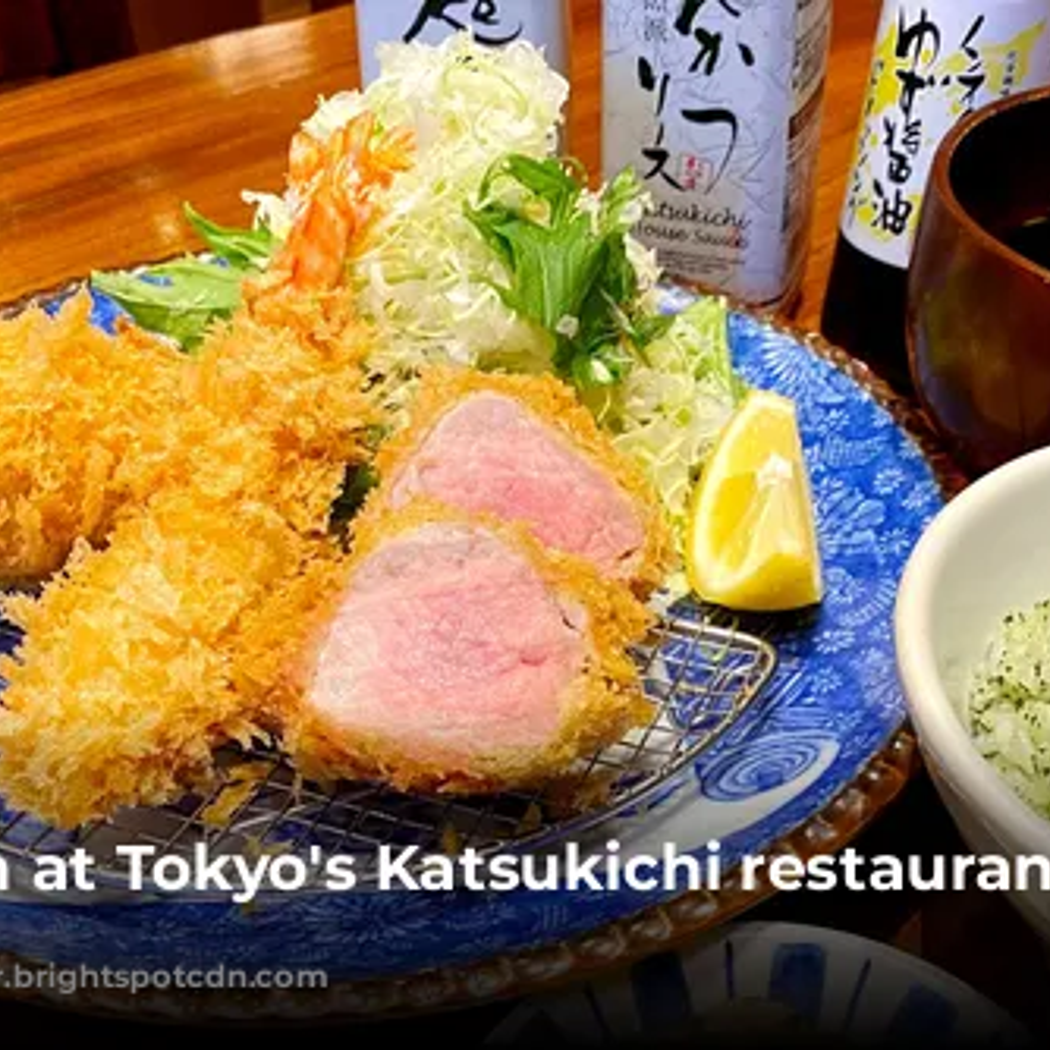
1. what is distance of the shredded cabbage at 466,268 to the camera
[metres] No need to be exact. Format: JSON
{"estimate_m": 0.54}
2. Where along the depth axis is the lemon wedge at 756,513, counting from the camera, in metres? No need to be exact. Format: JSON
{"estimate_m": 0.49}
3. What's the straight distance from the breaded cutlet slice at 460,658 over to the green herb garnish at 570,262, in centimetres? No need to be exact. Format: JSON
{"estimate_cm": 13}
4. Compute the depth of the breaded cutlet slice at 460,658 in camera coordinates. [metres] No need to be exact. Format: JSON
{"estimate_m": 0.44}
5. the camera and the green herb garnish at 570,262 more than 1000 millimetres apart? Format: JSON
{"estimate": false}
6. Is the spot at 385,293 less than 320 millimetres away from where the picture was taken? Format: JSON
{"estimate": false}
